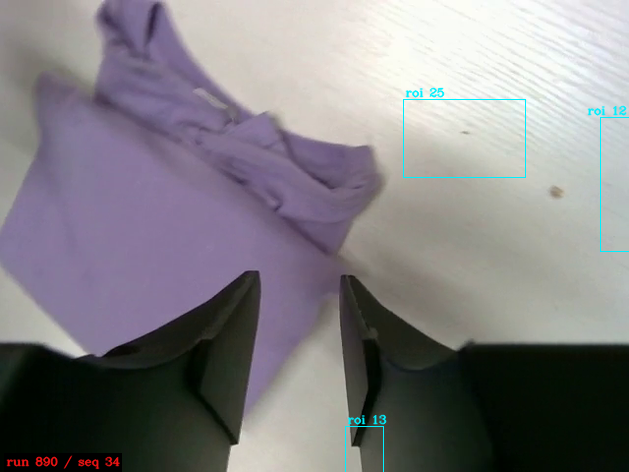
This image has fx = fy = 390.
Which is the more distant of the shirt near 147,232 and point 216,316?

The shirt near 147,232.

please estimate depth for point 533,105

19.6 centimeters.

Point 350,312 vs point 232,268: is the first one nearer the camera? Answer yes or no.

Yes.

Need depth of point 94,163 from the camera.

25.5 centimeters.

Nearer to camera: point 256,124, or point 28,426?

Point 28,426.

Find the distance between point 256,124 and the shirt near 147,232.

10.1 centimeters.

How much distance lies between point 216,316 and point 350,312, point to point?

3.7 centimeters.

